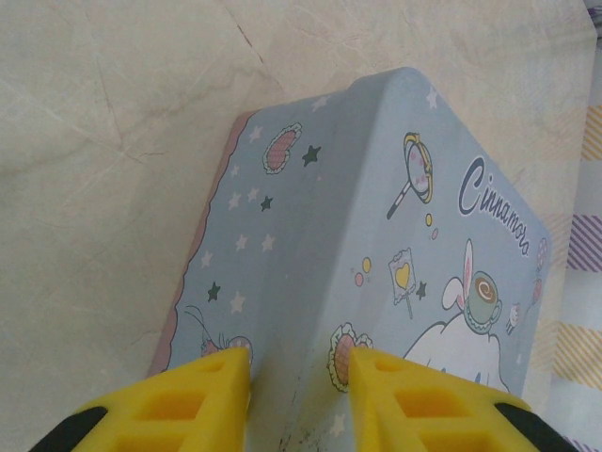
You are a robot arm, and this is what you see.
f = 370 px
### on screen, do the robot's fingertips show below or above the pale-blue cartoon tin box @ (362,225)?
The robot's fingertips appear below the pale-blue cartoon tin box @ (362,225) in the photo.

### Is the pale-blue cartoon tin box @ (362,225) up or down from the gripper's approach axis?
The gripper should go up.

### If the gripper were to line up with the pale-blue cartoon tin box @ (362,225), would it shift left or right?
From what I can see, right.

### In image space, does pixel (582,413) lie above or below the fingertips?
In the photo, pixel (582,413) is below the fingertips.

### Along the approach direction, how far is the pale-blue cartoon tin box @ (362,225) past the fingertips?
13 millimetres in the pointing direction.

